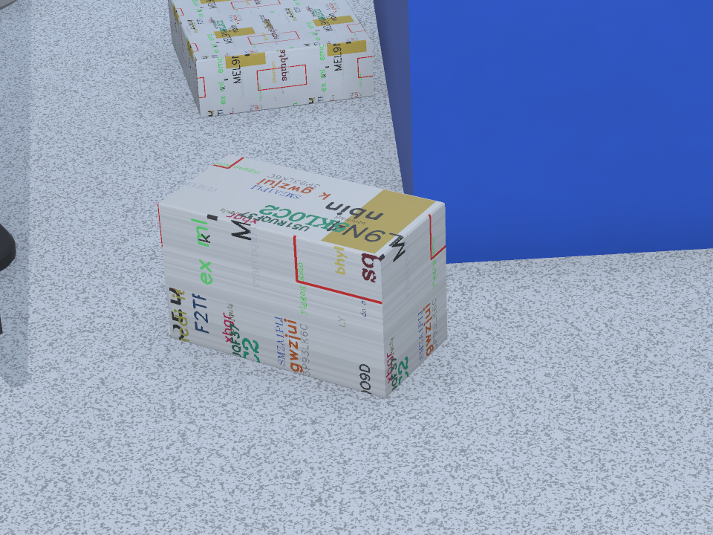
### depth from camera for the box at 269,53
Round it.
Approx. 1.16 metres

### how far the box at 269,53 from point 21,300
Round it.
Approx. 0.27 metres

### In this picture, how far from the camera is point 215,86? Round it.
Approx. 1.16 metres

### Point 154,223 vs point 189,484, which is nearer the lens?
Point 189,484

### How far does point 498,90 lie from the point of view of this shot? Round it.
Approx. 0.94 metres

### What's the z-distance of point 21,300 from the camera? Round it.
Approx. 0.97 metres

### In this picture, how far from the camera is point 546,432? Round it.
Approx. 0.85 metres

